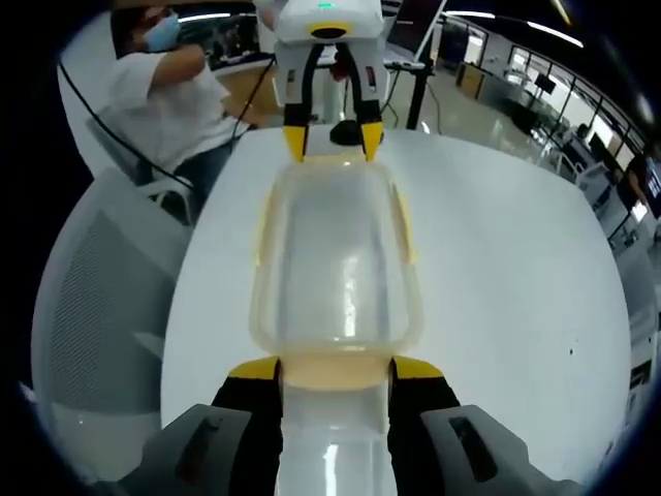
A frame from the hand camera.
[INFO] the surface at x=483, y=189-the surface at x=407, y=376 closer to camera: the surface at x=407, y=376
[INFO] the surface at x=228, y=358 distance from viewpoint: 0.191 m
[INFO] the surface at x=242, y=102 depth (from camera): 0.675 m
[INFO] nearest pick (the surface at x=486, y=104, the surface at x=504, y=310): the surface at x=504, y=310
